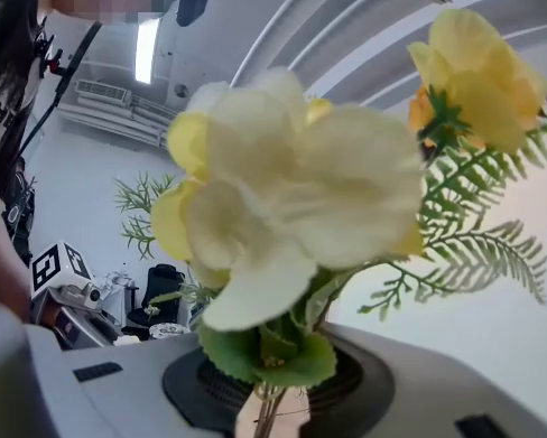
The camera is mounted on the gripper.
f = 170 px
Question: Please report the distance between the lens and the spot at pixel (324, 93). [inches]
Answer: 30.3 inches

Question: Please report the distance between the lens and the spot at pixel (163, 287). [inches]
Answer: 78.2 inches

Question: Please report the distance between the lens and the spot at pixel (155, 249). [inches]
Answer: 82.3 inches

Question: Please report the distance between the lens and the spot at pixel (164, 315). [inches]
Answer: 65.9 inches

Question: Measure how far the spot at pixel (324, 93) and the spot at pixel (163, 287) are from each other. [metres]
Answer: 2.676 metres

